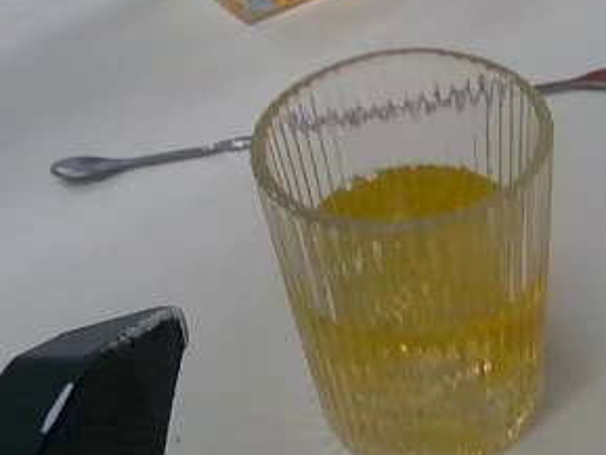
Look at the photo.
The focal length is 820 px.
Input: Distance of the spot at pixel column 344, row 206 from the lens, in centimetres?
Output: 22.8 cm
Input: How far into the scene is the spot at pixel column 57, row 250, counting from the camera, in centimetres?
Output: 31.8 cm
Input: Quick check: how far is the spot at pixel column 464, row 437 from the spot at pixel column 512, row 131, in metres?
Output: 0.082 m
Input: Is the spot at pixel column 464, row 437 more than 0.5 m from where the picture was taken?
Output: no
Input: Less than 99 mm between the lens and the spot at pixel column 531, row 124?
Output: no
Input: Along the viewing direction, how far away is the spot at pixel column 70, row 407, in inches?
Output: 2.8 in
